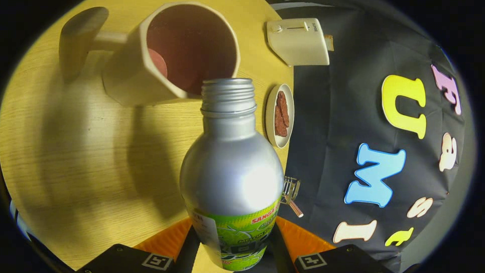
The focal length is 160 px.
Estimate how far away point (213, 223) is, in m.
0.085
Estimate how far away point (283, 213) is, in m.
0.783
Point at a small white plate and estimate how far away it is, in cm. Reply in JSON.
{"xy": [269, 124], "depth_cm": 40.4}
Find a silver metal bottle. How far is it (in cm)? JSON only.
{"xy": [231, 175], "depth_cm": 7.6}
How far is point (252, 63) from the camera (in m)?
0.342
